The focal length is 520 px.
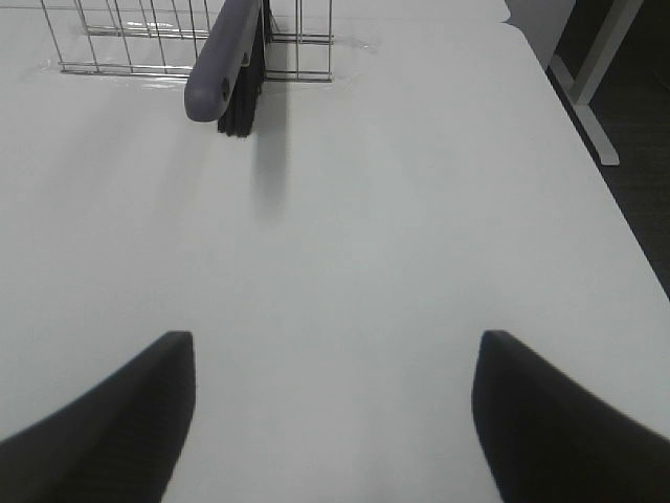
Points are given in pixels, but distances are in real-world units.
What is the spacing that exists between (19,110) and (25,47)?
0.380 ft

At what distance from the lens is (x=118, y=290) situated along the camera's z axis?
1.298 ft

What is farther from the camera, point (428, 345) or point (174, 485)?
point (428, 345)

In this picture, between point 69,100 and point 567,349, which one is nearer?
point 567,349

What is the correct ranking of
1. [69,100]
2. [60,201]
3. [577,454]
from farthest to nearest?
[69,100] > [60,201] > [577,454]

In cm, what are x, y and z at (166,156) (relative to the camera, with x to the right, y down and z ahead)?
(-15.8, -7.2, 49.4)

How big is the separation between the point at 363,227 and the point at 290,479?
0.208 m

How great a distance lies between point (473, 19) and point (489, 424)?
2.210 ft

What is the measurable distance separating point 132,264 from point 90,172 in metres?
0.119

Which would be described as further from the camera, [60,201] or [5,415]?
[60,201]

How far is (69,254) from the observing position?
1.363 ft

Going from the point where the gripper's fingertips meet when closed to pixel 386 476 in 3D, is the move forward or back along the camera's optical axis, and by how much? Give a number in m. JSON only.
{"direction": "forward", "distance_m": 0.200}

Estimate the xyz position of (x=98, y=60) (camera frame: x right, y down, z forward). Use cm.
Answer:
(-26.2, -19.1, 58.5)

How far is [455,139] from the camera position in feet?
1.738

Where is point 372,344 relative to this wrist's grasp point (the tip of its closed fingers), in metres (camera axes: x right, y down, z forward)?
(0.026, 0.049, 0.257)

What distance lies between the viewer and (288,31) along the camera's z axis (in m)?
0.643

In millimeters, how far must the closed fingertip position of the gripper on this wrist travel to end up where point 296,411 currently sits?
240

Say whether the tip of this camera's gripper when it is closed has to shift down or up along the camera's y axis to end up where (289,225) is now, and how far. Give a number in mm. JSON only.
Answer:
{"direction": "up", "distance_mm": 38}

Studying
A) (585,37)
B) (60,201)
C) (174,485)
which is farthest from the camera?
(585,37)

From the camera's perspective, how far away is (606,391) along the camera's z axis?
14.33 inches

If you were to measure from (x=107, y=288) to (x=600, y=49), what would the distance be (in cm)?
146.4

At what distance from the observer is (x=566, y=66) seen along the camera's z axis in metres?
1.827

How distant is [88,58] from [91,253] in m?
0.281

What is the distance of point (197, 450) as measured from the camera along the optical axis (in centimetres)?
32.5

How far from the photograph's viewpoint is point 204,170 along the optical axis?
48.5 centimetres

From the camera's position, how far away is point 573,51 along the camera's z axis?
1.900 metres

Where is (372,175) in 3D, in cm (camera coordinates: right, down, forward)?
(3.5, -5.4, 49.1)
